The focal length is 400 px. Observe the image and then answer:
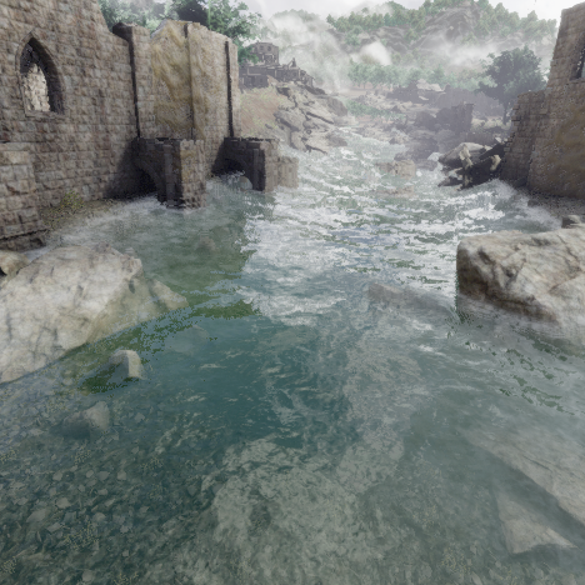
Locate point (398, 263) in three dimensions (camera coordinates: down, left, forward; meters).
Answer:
(-1.52, -5.34, 19.55)

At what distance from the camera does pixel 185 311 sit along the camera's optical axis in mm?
13993

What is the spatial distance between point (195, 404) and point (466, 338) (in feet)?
26.7

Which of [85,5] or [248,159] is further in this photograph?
[248,159]

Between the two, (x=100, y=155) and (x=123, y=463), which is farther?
(x=100, y=155)

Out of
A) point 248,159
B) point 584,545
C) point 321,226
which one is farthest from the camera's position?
point 248,159

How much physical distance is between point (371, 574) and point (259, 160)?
27241 millimetres

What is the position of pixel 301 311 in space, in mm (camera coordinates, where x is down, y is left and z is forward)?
(660, -407, 14801)

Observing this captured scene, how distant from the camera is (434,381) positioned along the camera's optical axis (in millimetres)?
11329

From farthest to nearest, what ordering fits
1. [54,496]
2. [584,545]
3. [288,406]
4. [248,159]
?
[248,159], [288,406], [54,496], [584,545]

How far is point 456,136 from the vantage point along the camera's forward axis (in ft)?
179

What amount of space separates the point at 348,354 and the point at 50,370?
795 cm

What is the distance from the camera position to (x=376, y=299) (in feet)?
44.8

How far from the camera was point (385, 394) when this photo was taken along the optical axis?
10.9 metres

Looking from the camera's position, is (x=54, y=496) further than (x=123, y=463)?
No

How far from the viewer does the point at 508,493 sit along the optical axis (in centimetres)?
795

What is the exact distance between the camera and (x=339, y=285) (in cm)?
1693

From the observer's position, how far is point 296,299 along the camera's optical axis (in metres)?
15.6

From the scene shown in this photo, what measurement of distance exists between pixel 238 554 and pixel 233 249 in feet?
45.2

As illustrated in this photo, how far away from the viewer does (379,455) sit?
908 centimetres

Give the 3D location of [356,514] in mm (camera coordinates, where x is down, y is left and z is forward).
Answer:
(4166, -1260, 7818)

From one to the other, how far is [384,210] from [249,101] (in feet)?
138

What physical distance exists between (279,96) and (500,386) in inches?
2666
